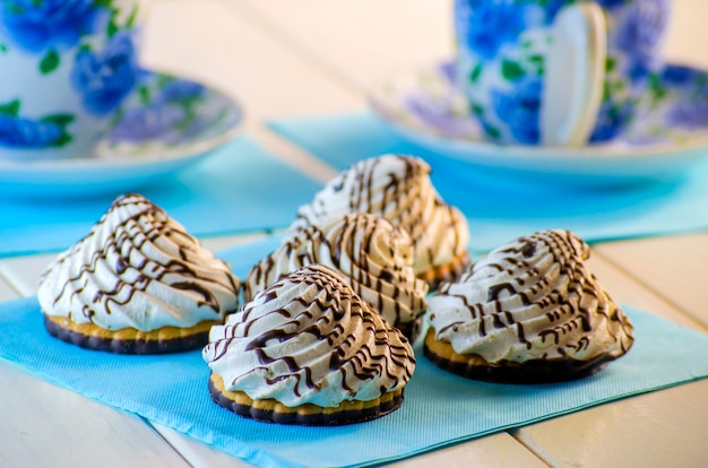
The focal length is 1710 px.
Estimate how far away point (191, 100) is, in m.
0.772
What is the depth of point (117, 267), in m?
0.556
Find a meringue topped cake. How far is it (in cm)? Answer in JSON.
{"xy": [528, 315], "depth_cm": 54.2}
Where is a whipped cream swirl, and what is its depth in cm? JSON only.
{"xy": [309, 344], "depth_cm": 51.3}
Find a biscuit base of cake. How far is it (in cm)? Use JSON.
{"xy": [302, 410], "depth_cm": 50.7}
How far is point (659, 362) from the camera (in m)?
0.560
